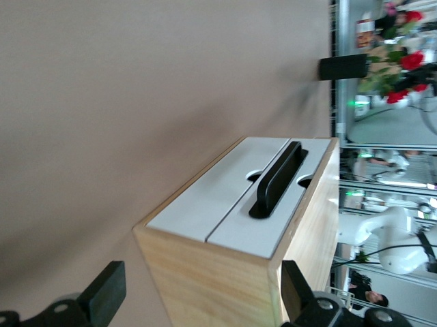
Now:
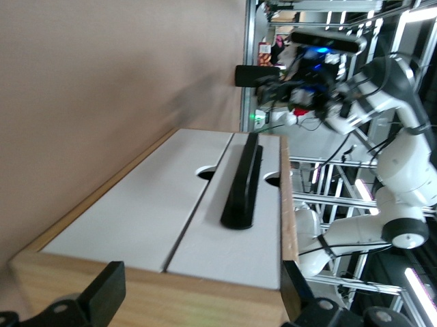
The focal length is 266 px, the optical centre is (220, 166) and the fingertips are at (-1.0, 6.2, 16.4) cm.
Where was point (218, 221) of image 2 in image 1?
[248, 213]
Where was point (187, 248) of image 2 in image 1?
[222, 229]
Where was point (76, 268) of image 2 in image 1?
[161, 235]
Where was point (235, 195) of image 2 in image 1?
[259, 194]
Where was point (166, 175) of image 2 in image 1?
[224, 178]
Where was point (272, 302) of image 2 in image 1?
[261, 264]
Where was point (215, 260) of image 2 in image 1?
[236, 237]
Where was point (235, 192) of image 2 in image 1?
[259, 192]
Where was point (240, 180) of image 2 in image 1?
[263, 183]
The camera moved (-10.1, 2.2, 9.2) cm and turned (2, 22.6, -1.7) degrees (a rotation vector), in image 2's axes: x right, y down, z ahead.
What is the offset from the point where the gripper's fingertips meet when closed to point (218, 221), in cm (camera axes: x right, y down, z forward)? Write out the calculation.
Same point in image 1: (248, 213)
Lens distortion: small
With the camera's turn undone = (248, 213) rotated by (-2, -22.6, 1.7) degrees = (139, 224)
Disparity in x = 139 - 218 = -79 px
Pixels from centre = 139 - 220 = -81 px
Depth = (focal length * move right - pixels from centre * move ahead) / disparity = (266 * (-10.1) - (-81) * 9.2) / (-79) = (-2686.6 - (-745.2)) / (-79) = -1941.4 / (-79) = 24.6 cm
Right of the camera = (x - centre x) * depth / focal length = (218 - 220) * 24.6 / 266 = -0.2 cm
Down from the camera = (y - centre y) * depth / focal length = (221 - 166) * 24.6 / 266 = 5.1 cm
From the fingertips = (right, down, depth) - fingertips = (-0.2, 5.1, 24.6) - (-1.0, 6.2, 16.4) = (0.8, -1.1, 8.2) cm
Between the fingers? no
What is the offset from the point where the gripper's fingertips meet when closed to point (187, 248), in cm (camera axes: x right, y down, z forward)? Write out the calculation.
Same point in image 1: (222, 229)
Lens distortion: small
With the camera's turn undone = (222, 229) rotated by (-2, -22.6, 1.7) degrees = (109, 243)
Disparity in x = 109 - 187 = -78 px
Pixels from centre = 109 - 220 = -111 px
Depth = (focal length * move right - pixels from centre * move ahead) / disparity = (266 * (-10.1) - (-111) * 9.2) / (-78) = (-2686.6 - (-1021.2)) / (-78) = -1665.4 / (-78) = 21.4 cm
Right of the camera = (x - centre x) * depth / focal length = (187 - 220) * 21.4 / 266 = -2.7 cm
Down from the camera = (y - centre y) * depth / focal length = (248 - 166) * 21.4 / 266 = 6.6 cm
From the fingertips = (right, down, depth) - fingertips = (-2.7, 6.6, 21.4) - (-1.0, 6.2, 16.4) = (-1.7, 0.4, 5.0) cm
Between the fingers? no
